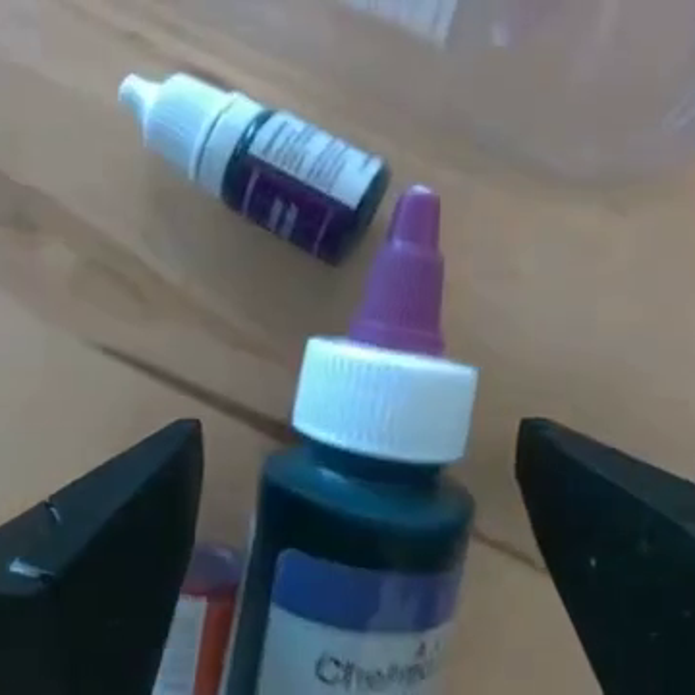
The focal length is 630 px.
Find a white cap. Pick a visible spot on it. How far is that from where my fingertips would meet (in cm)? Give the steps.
Where the fingertips would meet: pixel (378, 454), depth ≈ 10.9 cm
White cap: pixel (385, 398), depth ≈ 8.6 cm
Ahead = object depth - fingertip depth = 8.6 - 10.9 = -2.3 cm
Right of the fingertips ≈ -0.1 cm
Down from the fingertips ≈ -1.1 cm
Straight-line distance = √(ahead² + right² + down²) = √((-2.3)² + (-0.1)² + (-1.1)²) = 2.6 cm
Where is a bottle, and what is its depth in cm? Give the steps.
Position in the image: (282, 170)
Opposite edges: (222, 199), (267, 109)
Size in pixels = √((267 - 222)² + (199 - 109)²) = 101 px
Real size ≈ 1.6 cm
Distance = focal length × real size / size in pixels = 630 × 1.6 / 101 = 10.0 cm
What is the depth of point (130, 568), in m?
0.073
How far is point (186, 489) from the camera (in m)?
0.093
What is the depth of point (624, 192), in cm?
11.0
